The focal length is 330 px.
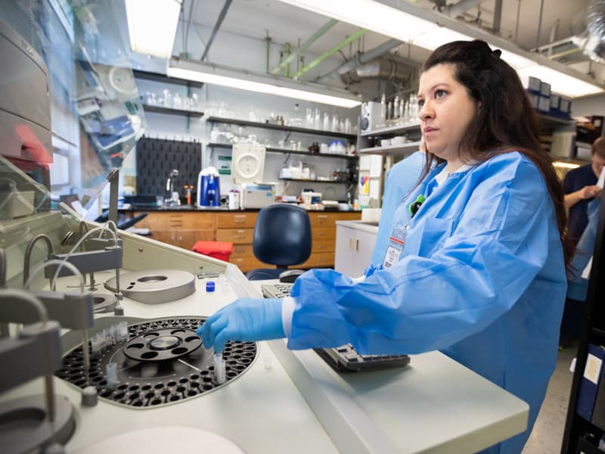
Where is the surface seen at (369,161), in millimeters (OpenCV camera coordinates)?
(874, -854, 4301)

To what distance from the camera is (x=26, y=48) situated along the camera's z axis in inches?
31.4

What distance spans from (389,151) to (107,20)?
2.79 metres

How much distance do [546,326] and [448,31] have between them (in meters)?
2.26

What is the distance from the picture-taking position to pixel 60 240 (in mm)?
933

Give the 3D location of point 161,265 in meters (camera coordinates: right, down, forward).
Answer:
(-0.49, 0.13, 1.14)

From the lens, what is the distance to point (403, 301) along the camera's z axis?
521mm

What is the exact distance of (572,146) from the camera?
9.96ft

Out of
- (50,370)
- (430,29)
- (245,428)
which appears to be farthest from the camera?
(430,29)

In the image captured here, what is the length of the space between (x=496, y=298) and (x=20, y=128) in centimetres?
108

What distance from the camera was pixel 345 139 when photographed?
559 centimetres

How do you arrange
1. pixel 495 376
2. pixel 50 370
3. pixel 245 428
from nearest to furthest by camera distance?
1. pixel 50 370
2. pixel 245 428
3. pixel 495 376

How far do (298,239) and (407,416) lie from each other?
1878mm

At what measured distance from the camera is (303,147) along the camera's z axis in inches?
212

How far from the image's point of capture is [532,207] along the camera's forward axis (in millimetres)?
654

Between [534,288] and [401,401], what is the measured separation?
1.74 feet

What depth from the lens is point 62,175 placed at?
1.12 metres

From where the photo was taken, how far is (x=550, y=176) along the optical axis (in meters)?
0.76

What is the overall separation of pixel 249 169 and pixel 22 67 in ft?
11.2

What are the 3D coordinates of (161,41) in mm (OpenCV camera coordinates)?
(-1162, -1529, 2713)

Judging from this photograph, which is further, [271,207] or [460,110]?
[271,207]

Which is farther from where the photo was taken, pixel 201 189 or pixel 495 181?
pixel 201 189

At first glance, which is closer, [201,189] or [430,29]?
[430,29]
